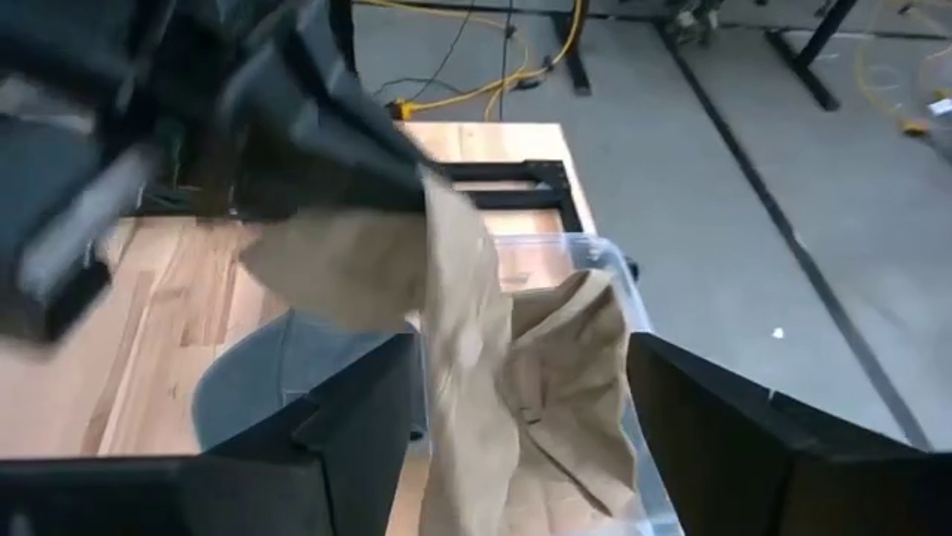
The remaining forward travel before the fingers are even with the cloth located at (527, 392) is 301 millimetres.
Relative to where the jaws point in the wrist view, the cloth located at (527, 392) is 221 millimetres down.
